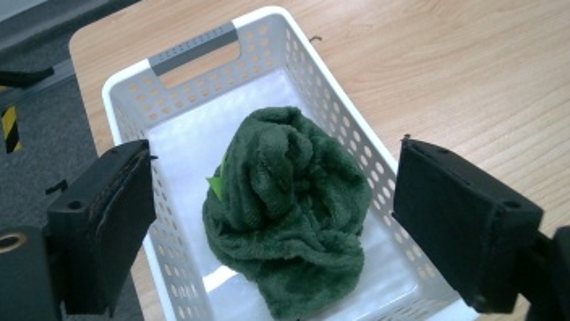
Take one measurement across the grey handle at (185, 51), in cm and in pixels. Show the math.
True span ≈ 7.8 cm
Edge pixels: (153, 66), (236, 29)
Span in pixels = √((236 − 153)² + (66 − 29)²) = 91 px
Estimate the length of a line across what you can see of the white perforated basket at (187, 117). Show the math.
True span ≈ 17.1 cm
Edge pixels: (146, 251), (382, 145)
Span in pixels = √((382 − 146)² + (251 − 145)²) = 259 px
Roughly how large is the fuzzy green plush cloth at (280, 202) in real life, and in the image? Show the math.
True span ≈ 12.4 cm
Edge pixels: (228, 147), (356, 283)
Span in pixels = √((356 − 228)² + (283 − 147)²) = 187 px
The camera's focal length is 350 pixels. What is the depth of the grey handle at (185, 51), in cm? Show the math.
Distance = focal length × true span ÷ span in pixels = 350 × 7.8 ÷ 91 = 30.0 cm
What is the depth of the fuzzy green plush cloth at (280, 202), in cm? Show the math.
Distance = focal length × true span ÷ span in pixels = 350 × 12.4 ÷ 187 = 23.2 cm
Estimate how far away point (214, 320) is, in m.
0.271
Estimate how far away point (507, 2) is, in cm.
35.8
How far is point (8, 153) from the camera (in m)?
1.133
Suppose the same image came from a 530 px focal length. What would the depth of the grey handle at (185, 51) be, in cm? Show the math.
Distance = focal length × true span ÷ span in pixels = 530 × 7.8 ÷ 91 = 45.4 cm
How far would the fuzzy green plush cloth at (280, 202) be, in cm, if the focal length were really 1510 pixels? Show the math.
Distance = focal length × true span ÷ span in pixels = 1510 × 12.4 ÷ 187 = 100.1 cm
